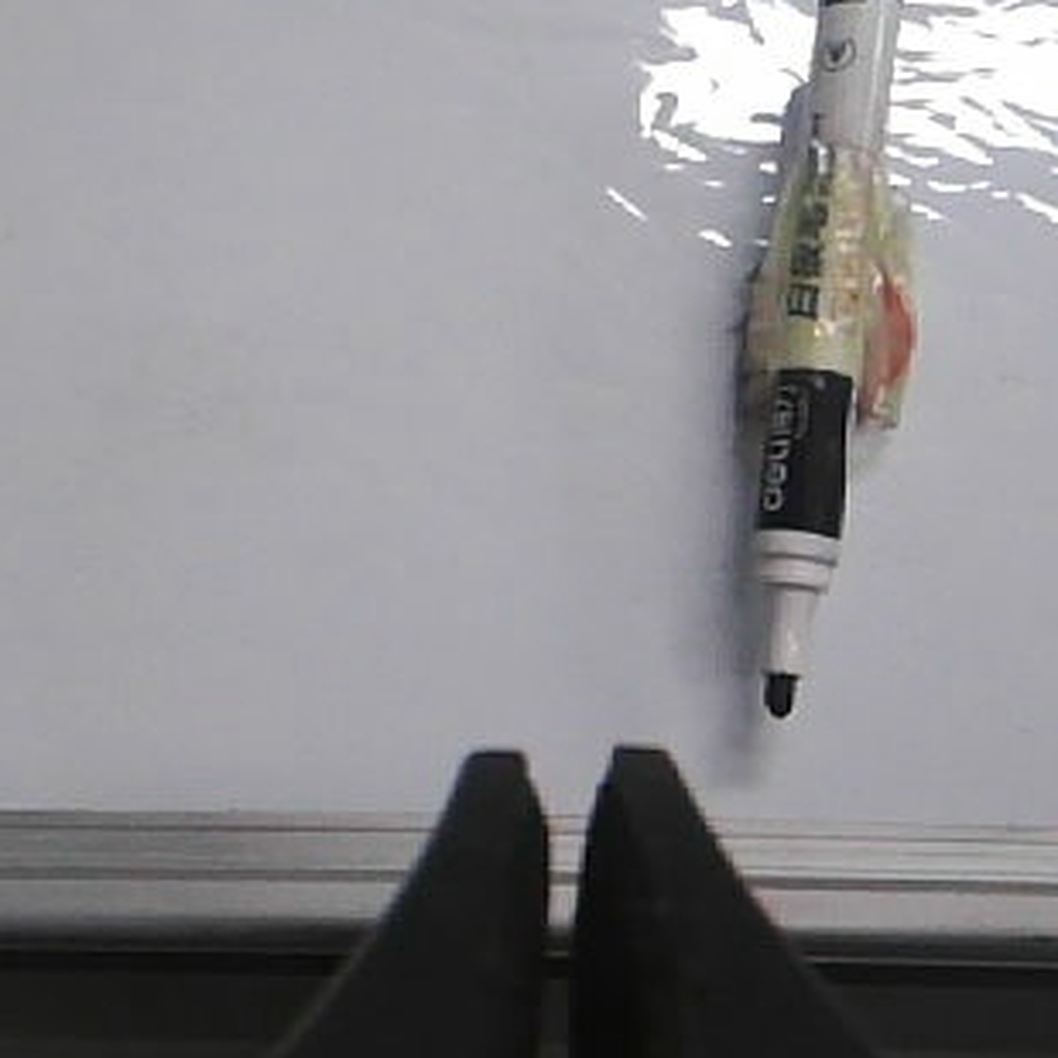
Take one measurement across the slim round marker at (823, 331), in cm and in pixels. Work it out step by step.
Actual span ≈ 1.4 cm
Edges: (778, 327), (863, 336)
Span in pixels = √((863 - 778)² + (336 - 327)²) = 85 px
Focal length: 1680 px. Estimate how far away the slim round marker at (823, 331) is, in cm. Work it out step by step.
Depth = focal length · actual span / span in pixels = 1680 · 1.4 / 85 = 27.7 cm
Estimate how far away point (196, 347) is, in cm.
30.5
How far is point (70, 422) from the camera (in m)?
0.30
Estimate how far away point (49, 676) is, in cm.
28.6
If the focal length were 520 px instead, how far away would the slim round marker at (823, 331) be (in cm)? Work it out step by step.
Depth = focal length · actual span / span in pixels = 520 · 1.4 / 85 = 8.6 cm
